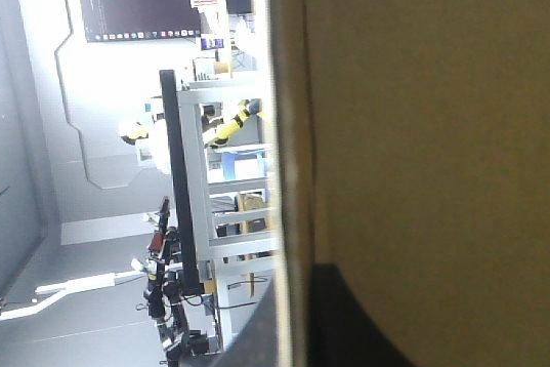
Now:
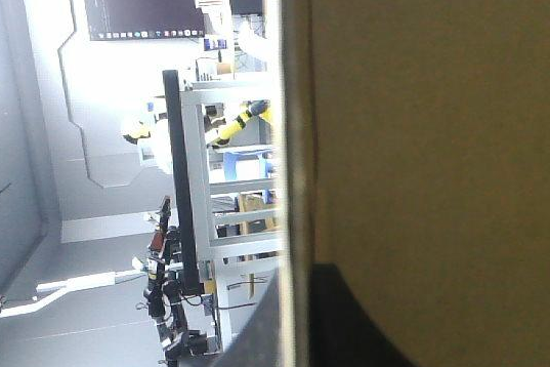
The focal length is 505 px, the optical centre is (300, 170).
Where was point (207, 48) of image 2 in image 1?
[204, 48]
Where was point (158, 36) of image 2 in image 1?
[154, 36]
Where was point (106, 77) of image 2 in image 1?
[103, 78]
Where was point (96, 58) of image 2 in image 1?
[93, 60]
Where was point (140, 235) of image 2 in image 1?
[140, 236]
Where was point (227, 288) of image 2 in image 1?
[228, 288]
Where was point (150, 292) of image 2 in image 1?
[149, 293]
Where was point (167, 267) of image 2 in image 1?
[167, 267]
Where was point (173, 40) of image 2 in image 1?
[170, 40]
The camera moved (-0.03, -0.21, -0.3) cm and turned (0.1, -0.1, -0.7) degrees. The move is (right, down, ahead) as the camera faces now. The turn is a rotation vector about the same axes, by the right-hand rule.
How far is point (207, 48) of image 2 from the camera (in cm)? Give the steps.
In image 1: (204, 48)
Lens distortion: small
With the camera's turn undone = (204, 48) rotated by (-0.1, 0.1, 0.7) degrees = (206, 48)
Disparity in x = 206 - 207 = -1 px, too small to triangulate
Depth ~ 351.6 cm
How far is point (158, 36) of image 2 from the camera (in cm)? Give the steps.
In image 1: (154, 36)
Lens distortion: small
With the camera's turn undone = (154, 36) rotated by (-0.1, 0.1, 0.7) degrees = (157, 35)
Disparity in x = 157 - 158 = -1 px, too small to triangulate
Depth ~ 563.1 cm
